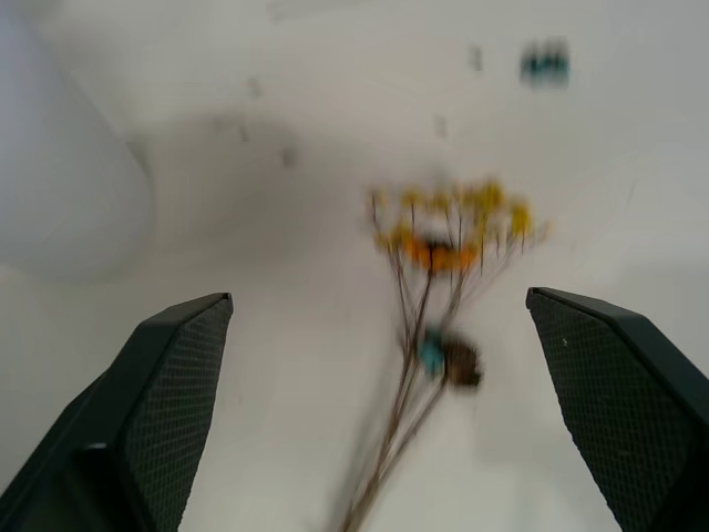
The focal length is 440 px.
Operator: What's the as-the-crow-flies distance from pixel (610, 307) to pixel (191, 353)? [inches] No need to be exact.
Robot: Around 3 inches, point to point.
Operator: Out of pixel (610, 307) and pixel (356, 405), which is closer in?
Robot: Pixel (610, 307) is nearer the lens.
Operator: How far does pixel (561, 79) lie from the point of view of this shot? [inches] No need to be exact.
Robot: That's 11 inches.
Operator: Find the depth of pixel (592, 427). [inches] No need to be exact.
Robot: Somewhere near 3 inches.
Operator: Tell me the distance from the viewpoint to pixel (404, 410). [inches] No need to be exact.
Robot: 8 inches from the camera.
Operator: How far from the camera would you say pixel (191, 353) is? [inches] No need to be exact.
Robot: Pixel (191, 353) sits about 3 inches away.
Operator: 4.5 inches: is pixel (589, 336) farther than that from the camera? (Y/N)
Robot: N.
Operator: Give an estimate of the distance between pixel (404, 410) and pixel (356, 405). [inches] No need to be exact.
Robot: That's roughly 1 inch.
